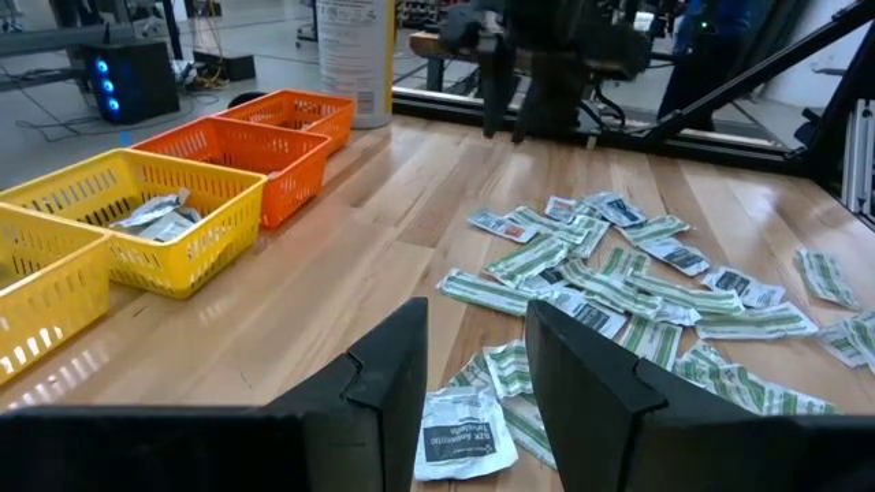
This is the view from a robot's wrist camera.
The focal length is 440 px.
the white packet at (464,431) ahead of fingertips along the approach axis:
9 cm
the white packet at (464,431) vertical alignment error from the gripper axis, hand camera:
12 cm down
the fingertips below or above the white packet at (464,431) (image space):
above
